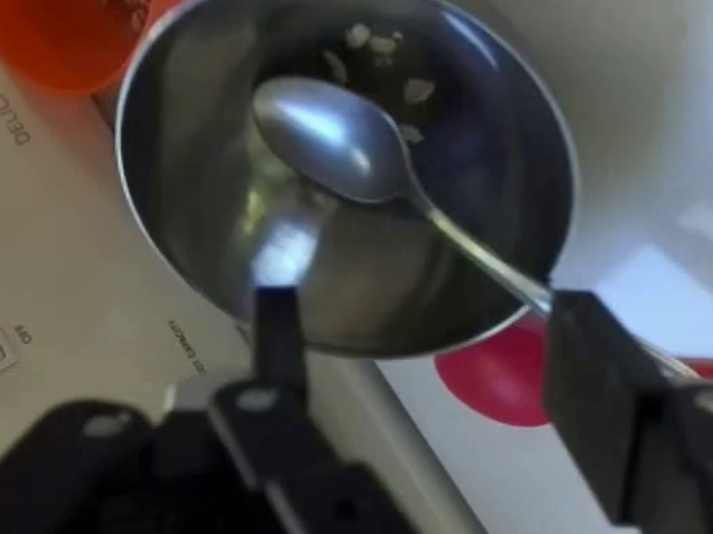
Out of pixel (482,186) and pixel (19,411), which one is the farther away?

pixel (19,411)

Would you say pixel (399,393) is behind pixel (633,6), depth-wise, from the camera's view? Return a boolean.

true

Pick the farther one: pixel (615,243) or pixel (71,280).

pixel (71,280)

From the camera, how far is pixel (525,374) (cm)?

30.3

